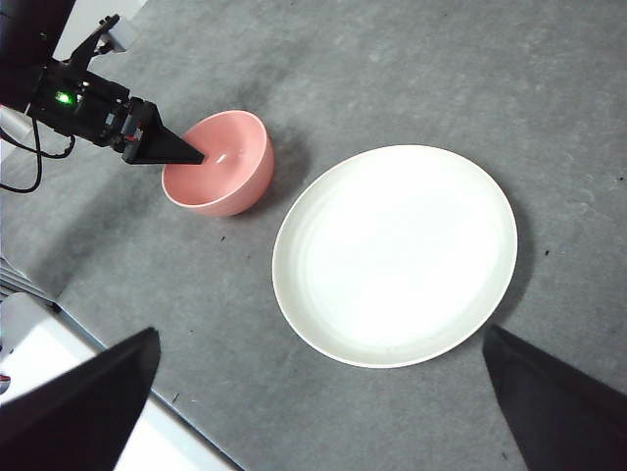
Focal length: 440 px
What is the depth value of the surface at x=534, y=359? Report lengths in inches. approx. 3.9 inches
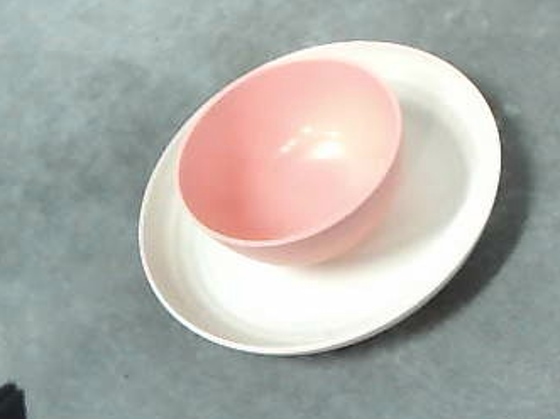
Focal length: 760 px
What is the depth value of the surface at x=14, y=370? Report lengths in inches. approx. 17.2 inches
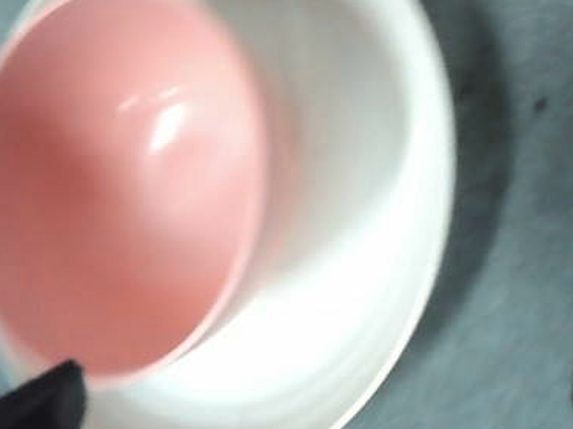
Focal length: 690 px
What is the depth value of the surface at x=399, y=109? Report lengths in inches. approx. 8.7 inches
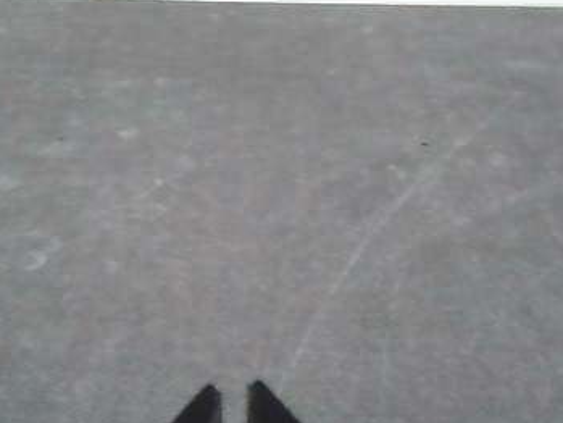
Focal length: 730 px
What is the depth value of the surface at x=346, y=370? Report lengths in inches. approx. 11.6 inches
